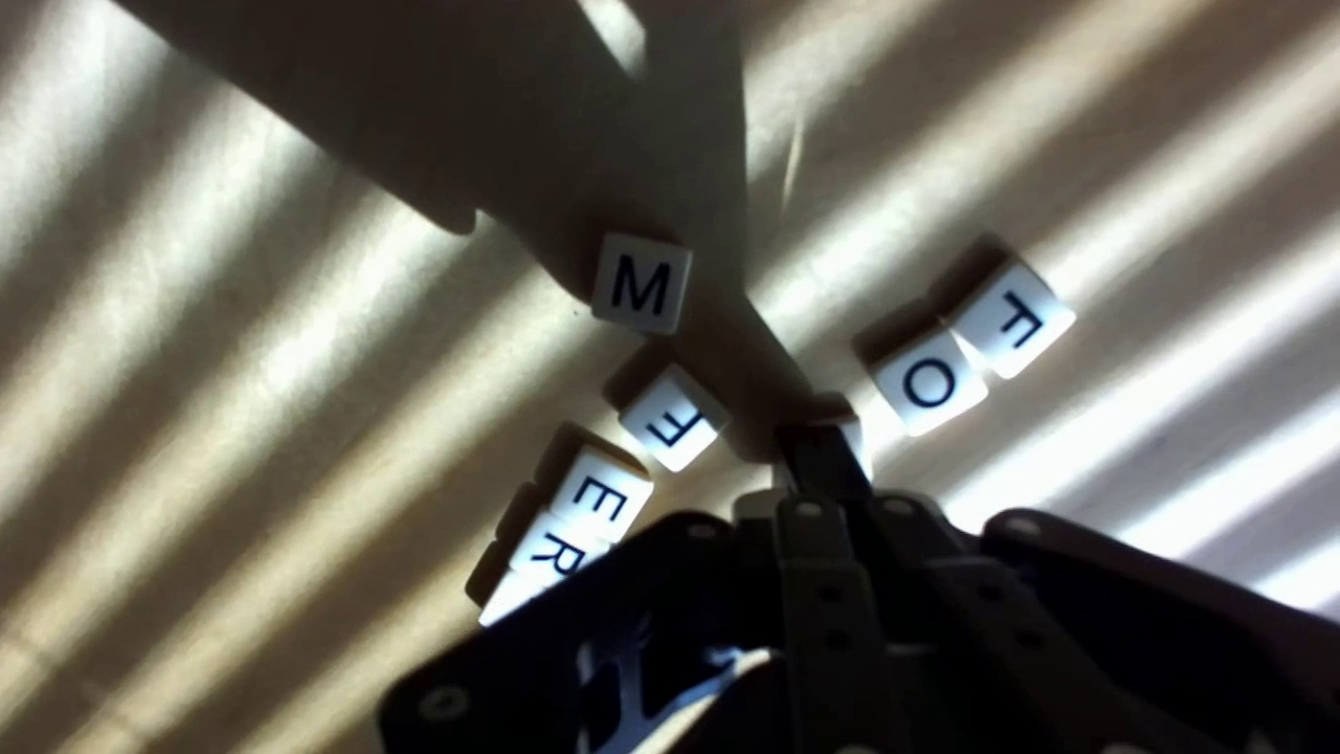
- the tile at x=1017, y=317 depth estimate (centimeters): 16
